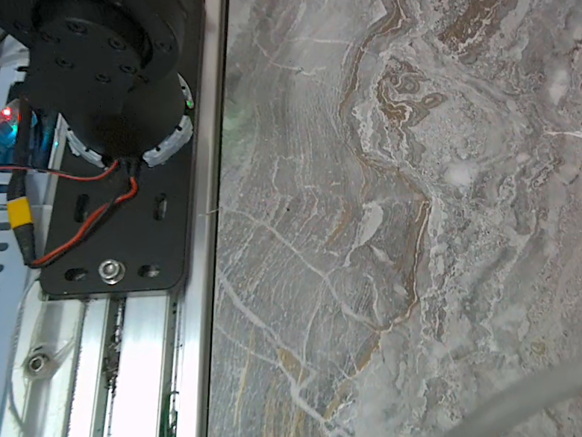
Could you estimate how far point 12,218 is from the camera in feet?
0.965

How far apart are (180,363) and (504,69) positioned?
0.281 m

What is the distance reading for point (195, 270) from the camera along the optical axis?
29.3 cm

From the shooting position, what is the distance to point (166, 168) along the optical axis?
30.7 cm

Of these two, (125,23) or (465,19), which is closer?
(125,23)

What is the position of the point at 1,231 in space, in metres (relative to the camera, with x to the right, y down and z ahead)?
(-0.148, 0.005, 0.302)

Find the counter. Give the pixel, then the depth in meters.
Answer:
(481, 146), 0.320 meters

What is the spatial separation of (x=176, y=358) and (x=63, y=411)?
0.053 metres

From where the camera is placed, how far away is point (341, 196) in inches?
12.12

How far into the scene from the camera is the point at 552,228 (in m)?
0.296

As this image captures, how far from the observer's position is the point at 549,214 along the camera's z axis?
0.986 feet

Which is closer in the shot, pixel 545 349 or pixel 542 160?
pixel 545 349

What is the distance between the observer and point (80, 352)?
0.279 m

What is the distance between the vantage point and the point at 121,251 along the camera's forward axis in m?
0.289

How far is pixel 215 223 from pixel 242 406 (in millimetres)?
96

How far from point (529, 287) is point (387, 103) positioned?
0.479ft

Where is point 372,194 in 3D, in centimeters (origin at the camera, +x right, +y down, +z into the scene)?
(5.2, -1.4, 30.8)

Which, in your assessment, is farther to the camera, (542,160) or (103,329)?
(542,160)
